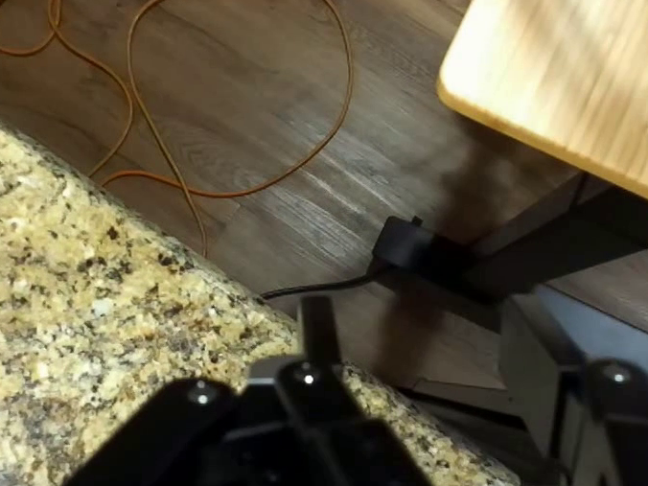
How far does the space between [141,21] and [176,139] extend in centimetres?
24.6

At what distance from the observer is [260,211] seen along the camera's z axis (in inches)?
51.62

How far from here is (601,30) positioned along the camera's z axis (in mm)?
421

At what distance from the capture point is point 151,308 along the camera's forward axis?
0.418 m

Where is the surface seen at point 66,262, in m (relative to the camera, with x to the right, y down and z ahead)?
(-0.156, 0.012, 0.421)

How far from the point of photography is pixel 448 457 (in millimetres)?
408

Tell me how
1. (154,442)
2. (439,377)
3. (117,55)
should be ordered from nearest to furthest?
(154,442)
(439,377)
(117,55)

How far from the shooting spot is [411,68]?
4.516ft

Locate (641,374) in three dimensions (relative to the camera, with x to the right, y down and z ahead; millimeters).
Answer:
(58, 24, 130)

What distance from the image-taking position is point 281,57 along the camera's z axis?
1.367 m

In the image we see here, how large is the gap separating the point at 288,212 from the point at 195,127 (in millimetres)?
241

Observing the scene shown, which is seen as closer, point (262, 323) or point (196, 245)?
point (262, 323)

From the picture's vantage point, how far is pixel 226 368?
413 mm

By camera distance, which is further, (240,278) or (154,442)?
(240,278)

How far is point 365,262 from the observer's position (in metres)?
1.306

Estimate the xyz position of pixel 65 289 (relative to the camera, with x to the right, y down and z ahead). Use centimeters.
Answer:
(-15.6, 2.8, 41.8)

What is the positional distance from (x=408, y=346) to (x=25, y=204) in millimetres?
939

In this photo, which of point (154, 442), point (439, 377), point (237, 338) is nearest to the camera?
point (154, 442)

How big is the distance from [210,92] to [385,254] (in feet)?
1.532

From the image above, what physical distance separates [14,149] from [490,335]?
1010 millimetres

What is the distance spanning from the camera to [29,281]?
1.370 feet

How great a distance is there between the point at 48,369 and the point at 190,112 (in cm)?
98.6

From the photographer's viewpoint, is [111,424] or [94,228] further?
[94,228]
